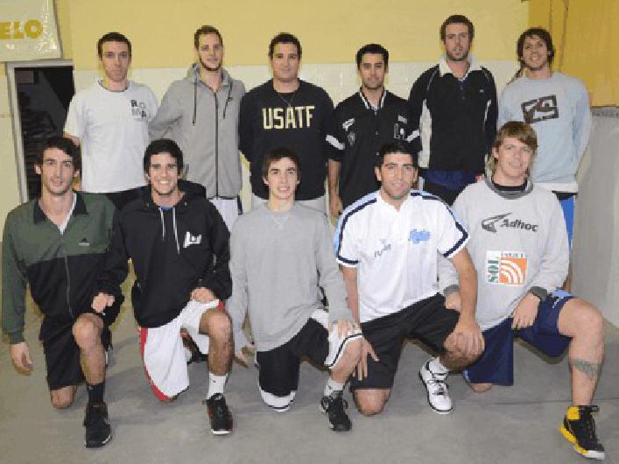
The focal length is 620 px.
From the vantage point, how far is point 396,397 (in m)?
3.31

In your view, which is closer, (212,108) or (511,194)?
(511,194)

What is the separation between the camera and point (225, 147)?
4.13m

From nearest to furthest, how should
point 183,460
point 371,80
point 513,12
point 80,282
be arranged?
1. point 183,460
2. point 80,282
3. point 371,80
4. point 513,12

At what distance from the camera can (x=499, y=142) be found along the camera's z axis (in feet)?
10.4

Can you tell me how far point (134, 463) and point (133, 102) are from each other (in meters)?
2.44

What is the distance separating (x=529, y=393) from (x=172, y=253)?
6.72 ft

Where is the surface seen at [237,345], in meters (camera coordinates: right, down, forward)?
(-0.38, 0.59, 3.24)

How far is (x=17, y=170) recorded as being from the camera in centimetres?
699

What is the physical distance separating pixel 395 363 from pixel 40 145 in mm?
2176

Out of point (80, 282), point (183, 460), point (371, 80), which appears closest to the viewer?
point (183, 460)

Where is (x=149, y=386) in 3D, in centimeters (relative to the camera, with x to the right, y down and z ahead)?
(-92, 89, 356)

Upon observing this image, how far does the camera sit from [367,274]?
3.21 metres

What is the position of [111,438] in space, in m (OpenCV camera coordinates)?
(-0.95, 0.99, 2.99)

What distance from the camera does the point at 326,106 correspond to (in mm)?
4049

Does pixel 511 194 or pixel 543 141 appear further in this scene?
pixel 543 141

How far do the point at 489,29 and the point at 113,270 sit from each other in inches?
177

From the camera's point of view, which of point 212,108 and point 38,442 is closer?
point 38,442

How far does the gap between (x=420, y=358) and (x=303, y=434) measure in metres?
1.17

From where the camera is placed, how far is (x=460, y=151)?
410 cm

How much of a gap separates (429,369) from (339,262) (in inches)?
30.7

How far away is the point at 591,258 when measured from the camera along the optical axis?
4637mm

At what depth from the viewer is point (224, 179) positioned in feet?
13.7
